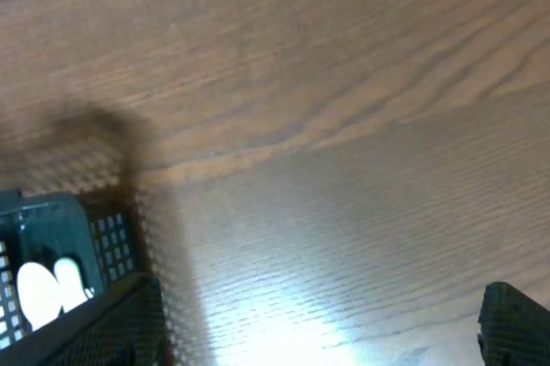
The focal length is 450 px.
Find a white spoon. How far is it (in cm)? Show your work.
Pixel: (36, 281)
Edges: (20, 298), (59, 292)
Span in the image = √((59 − 20)² + (298 − 292)²) = 39 px
Physical span ≈ 3.2 cm
Depth = focal length × physical span ÷ span in the image = 450 × 3.2 ÷ 39 = 36.9 cm
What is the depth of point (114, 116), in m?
0.382
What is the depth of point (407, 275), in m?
0.365
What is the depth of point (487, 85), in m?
0.359
